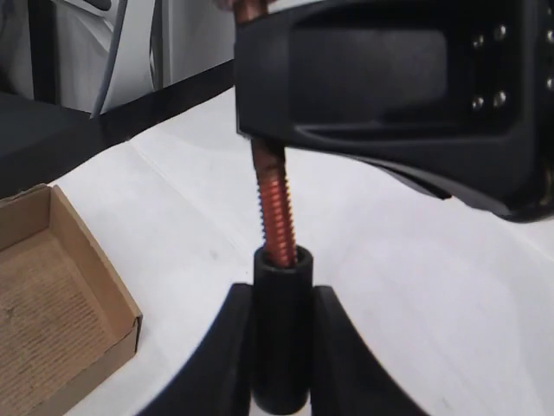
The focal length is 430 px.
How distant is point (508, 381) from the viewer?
35.3 cm

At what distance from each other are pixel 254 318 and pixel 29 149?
378 mm

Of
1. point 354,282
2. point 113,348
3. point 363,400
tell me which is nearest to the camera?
point 363,400

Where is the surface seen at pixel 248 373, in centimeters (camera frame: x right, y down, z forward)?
(-0.7, 4.2, 9.9)

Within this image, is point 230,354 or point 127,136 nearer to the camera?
point 230,354

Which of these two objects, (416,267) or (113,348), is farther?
(416,267)

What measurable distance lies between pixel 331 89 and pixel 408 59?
0.018m

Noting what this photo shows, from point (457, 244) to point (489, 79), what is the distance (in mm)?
381

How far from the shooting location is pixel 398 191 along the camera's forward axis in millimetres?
470

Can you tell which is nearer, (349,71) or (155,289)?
(349,71)

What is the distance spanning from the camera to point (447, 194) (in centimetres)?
11.5

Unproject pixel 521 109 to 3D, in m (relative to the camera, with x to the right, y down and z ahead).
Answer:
(0.052, -0.017, 0.092)

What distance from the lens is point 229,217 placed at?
15.79 inches

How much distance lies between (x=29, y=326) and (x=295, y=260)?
262mm

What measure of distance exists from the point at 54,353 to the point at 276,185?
10.09 inches

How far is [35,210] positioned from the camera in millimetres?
328

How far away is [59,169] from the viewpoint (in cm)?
39.6

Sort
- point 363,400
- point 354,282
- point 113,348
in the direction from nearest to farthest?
point 363,400 < point 113,348 < point 354,282

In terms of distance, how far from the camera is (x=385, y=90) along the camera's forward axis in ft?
0.307

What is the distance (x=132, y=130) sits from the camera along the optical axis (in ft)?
1.493

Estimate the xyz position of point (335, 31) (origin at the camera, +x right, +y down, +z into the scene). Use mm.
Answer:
(12, -34, 92)

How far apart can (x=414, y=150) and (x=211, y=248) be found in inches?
11.77

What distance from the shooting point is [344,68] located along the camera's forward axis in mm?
93
